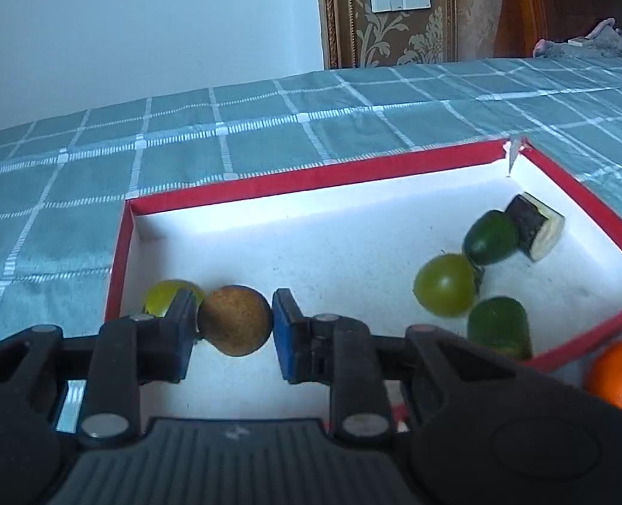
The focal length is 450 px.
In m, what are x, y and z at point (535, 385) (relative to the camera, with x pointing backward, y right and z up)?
(-0.073, 0.042, -0.026)

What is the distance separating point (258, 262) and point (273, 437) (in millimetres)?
219

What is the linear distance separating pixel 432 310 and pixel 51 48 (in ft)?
2.436

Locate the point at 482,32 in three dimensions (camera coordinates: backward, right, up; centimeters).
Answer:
(-108.5, 51.3, 59.3)

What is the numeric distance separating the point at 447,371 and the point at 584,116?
0.549 m

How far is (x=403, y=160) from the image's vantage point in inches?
12.80

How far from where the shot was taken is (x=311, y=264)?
27.8 centimetres

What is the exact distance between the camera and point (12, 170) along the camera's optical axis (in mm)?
410

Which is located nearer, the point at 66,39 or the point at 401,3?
the point at 66,39

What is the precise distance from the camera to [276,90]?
560mm

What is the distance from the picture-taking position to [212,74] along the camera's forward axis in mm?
799

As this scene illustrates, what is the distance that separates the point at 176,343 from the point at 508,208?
245 mm

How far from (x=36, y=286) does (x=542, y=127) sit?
1.701 ft

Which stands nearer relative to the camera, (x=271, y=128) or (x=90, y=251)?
(x=90, y=251)

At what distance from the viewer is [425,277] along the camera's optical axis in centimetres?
23.2

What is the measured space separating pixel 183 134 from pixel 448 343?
0.425 metres

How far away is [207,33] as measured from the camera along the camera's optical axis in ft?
2.457

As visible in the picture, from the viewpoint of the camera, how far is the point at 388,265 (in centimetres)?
27.7

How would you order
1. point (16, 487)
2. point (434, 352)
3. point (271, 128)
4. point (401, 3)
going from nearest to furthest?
point (16, 487) < point (434, 352) < point (271, 128) < point (401, 3)

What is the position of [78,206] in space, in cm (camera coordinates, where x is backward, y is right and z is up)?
(-34.6, -19.9, 3.6)

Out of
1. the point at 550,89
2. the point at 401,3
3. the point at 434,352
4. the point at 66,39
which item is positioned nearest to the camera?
the point at 434,352

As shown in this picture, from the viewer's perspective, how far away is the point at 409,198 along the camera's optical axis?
33.3cm
